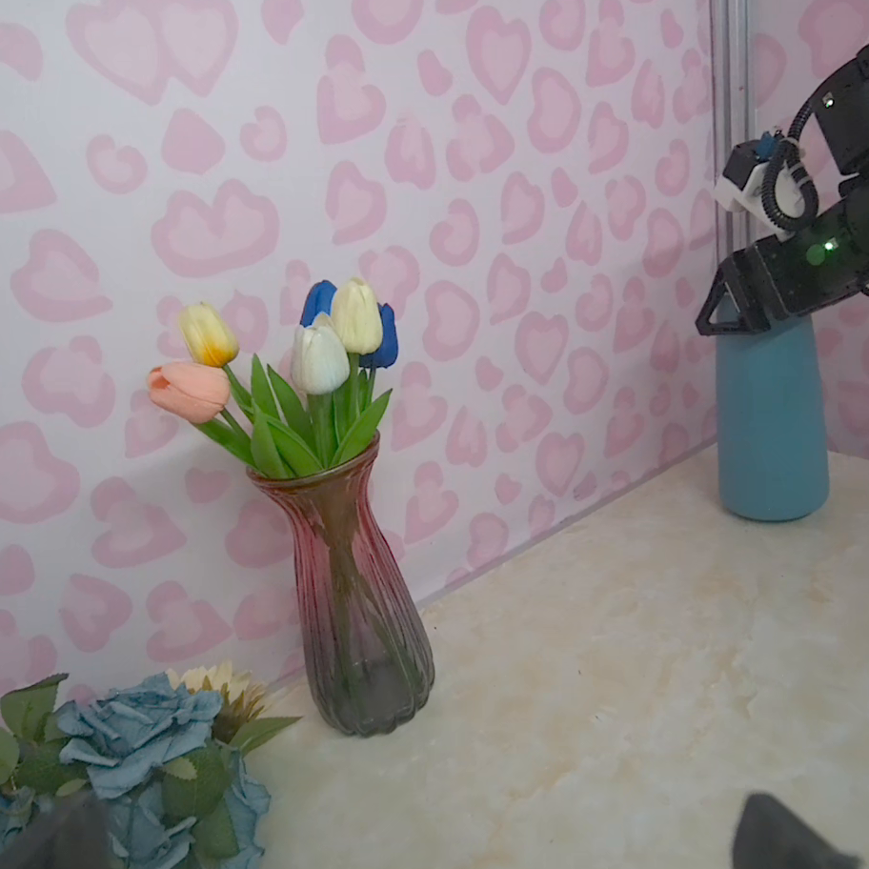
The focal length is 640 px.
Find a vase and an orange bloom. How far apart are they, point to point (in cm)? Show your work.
Vase: at (370, 668), depth ≈ 49.6 cm
Orange bloom: at (191, 390), depth ≈ 37.9 cm
Gap across the image ≈ 21.3 cm
Depth gap = 49.6 − 37.9 = 11.7 cm
Straight-line distance = √(gap across the image² + depth gap²) = √(21.3² + 11.7²) = 24.3 cm
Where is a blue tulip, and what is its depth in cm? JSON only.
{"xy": [382, 358], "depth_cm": 45.9}
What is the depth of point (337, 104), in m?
0.541
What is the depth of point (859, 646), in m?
0.477
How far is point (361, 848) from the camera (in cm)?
42.3
